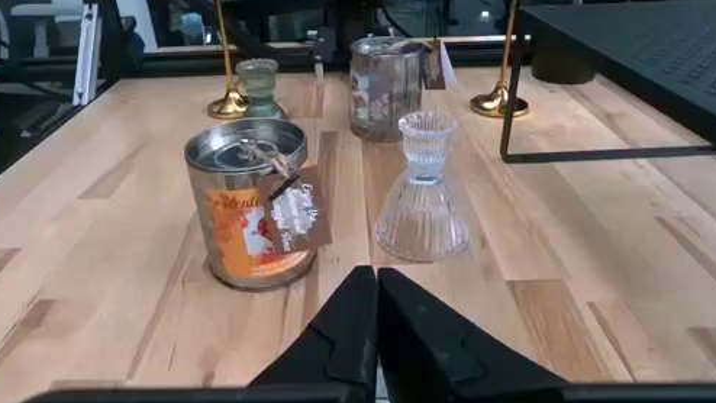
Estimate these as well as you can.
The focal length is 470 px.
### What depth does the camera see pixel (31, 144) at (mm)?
513 mm

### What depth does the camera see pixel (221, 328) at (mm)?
281 mm

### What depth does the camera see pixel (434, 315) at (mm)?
79 mm

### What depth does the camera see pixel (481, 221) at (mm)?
375 mm

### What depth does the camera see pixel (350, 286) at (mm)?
93 mm

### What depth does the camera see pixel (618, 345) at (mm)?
270 mm

